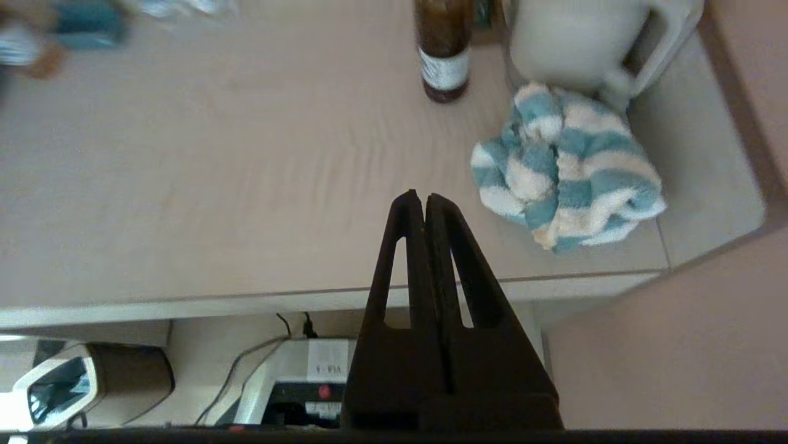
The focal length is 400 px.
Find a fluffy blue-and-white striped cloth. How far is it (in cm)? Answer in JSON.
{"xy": [564, 174], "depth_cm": 40.9}
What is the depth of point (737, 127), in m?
0.334
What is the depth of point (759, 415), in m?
0.375
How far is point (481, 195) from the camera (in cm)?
48.8
